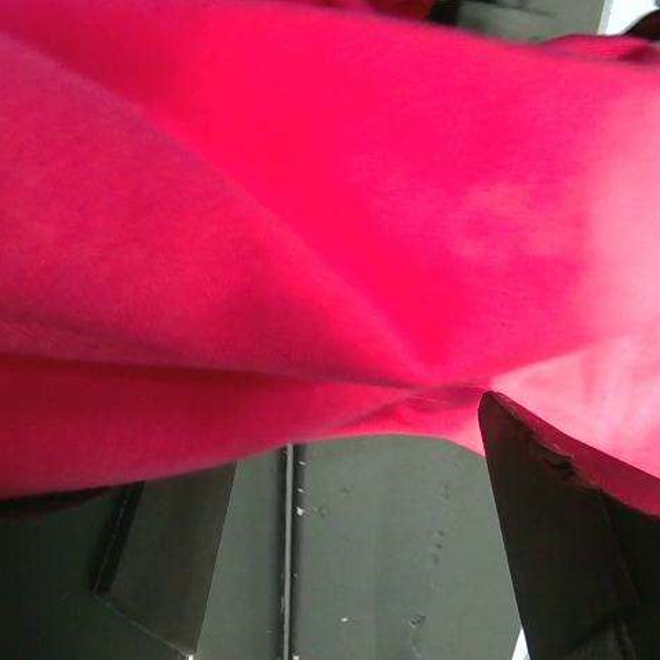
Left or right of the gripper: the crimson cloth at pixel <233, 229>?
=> left
